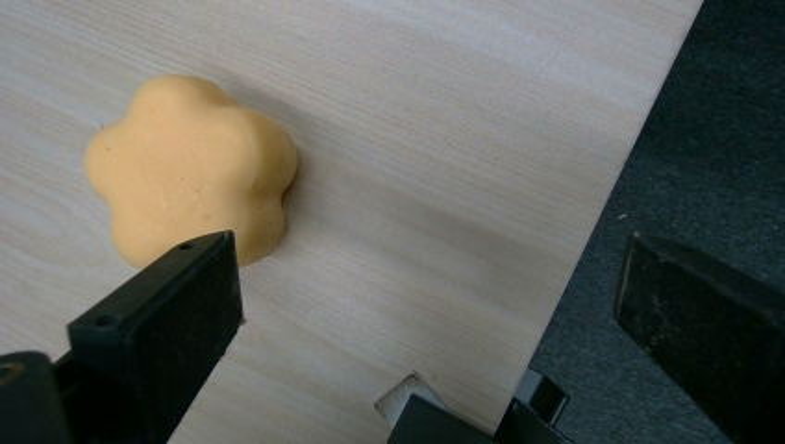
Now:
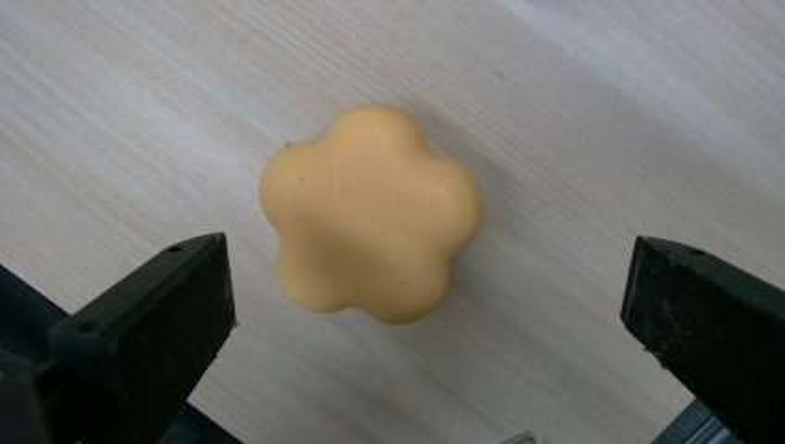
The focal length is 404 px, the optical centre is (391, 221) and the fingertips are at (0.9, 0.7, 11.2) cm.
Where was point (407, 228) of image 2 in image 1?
[200, 168]
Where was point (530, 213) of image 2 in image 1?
[356, 152]
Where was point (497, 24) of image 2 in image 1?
out of view
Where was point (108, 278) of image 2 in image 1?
[18, 307]
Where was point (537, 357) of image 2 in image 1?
[400, 290]
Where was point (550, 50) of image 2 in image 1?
[338, 8]
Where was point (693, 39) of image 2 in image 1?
out of view
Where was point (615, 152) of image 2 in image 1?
[417, 79]
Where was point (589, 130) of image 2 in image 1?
[389, 65]
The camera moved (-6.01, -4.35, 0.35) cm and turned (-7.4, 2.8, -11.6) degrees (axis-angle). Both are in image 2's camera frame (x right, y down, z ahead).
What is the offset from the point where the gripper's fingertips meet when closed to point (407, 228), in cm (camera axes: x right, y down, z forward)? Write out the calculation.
In image 1: (200, 168)
Lens distortion: small
Without the rotation = (200, 168) rotated by (7.4, -2.8, 11.6) degrees = (190, 70)
Shift in x = 190 − 407 = -217 px
Pixels from centre = 190 − 391 = -201 px
Depth = (focal length × move right − pixels from centre × move ahead) ÷ shift = (404 × (-6.01) − (-201) × 0.35) ÷ (-217) = (-2428.04 − (-70.35)) ÷ (-217) = -2357.69 ÷ (-217) = 10.9 cm
Right of the camera = (x − centre x) × depth ÷ focal length = (407 − 391) × 10.9 ÷ 404 = 0.4 cm
Down from the camera = (y − centre y) × depth ÷ focal length = (228 − 221) × 10.9 ÷ 404 = 0.2 cm
From the fingertips = (right, down, depth) − fingertips = (0.4, 0.2, 10.9) − (0.9, 0.7, 11.2) = (-0.5, -0.5, -0.3) cm
Would closing now pinch that exact spot? yes
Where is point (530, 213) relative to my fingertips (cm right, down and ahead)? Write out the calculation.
In image 1: (356, 152)
Lens distortion: small
Without the rotation = (356, 152) rotated by (7.4, -2.8, 11.6) degrees = (355, 89)
Shift in x = 355 − 530 = -175 px
Pixels from centre = 355 − 391 = -36 px
Depth = (focal length × move right − pixels from centre × move ahead) ÷ shift = (404 × (-6.01) − (-36) × 0.35) ÷ (-175) = (-2428.04 − (-12.6)) ÷ (-175) = -2415.44 ÷ (-175) = 13.8 cm
Right of the camera = (x − centre x) × depth ÷ focal length = (530 − 391) × 13.8 ÷ 404 = 4.7 cm
Down from the camera = (y − centre y) × depth ÷ focal length = (213 − 221) × 13.8 ÷ 404 = -0.3 cm
From the fingertips = (right, down, depth) − fingertips = (4.7, -0.3, 13.8) − (0.9, 0.7, 11.2) = (3.8, -1.0, 2.6) cm
Would closing now pinch that exact spot? no
